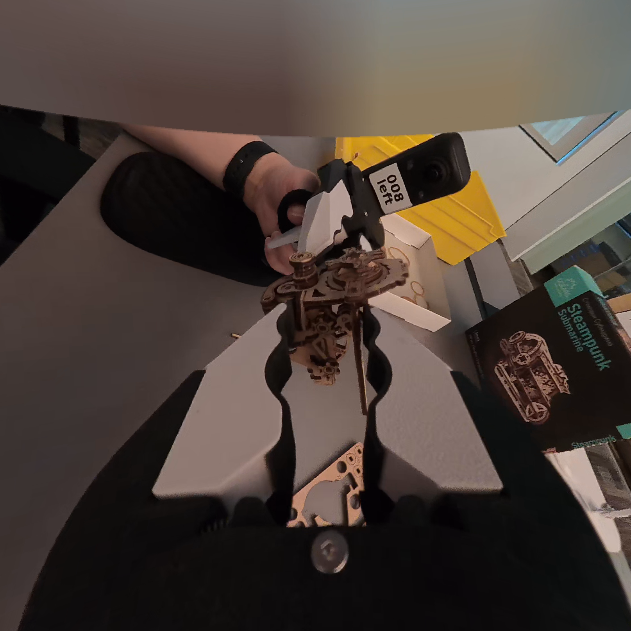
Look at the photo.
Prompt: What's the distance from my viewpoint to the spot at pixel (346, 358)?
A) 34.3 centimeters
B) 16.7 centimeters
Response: A

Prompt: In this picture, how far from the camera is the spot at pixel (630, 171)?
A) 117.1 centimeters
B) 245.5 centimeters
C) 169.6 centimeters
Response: B

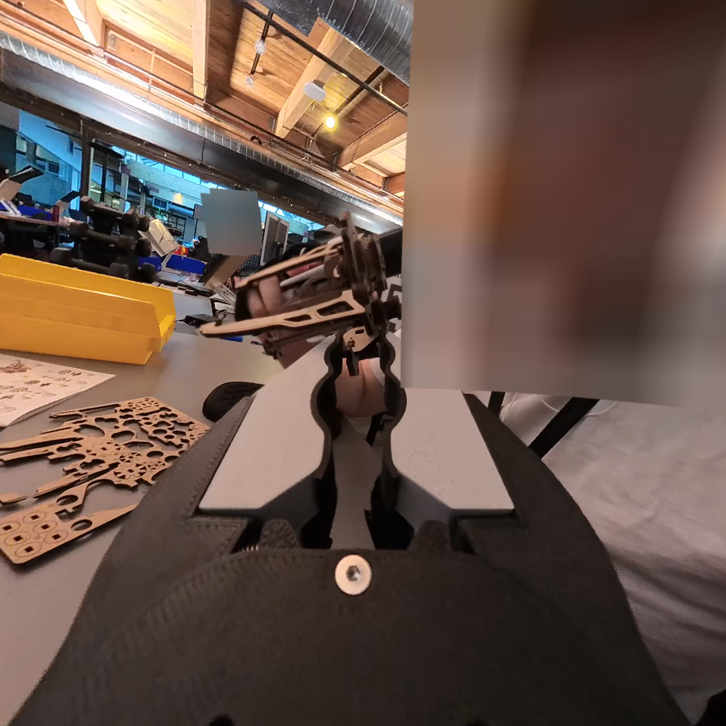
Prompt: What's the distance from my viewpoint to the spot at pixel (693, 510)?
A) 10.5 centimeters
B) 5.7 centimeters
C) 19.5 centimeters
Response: C

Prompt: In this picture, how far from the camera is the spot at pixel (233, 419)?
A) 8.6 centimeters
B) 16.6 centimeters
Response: A

